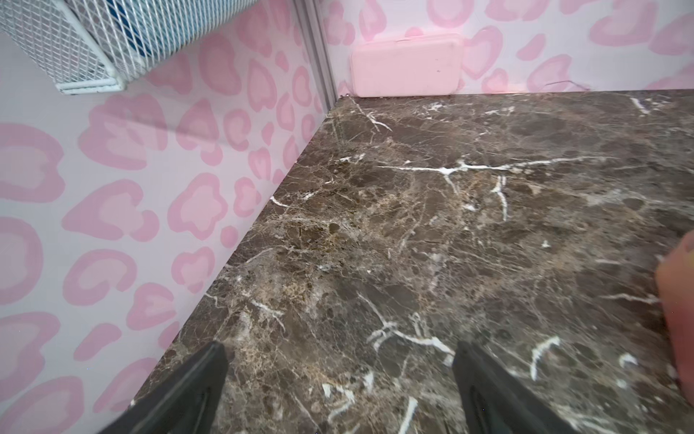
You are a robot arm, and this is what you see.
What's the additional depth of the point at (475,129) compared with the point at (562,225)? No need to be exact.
0.12 metres
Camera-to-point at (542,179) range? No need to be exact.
0.30 metres
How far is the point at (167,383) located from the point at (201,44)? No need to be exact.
0.37 metres
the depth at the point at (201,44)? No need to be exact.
0.31 metres
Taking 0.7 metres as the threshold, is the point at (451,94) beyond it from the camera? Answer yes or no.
No
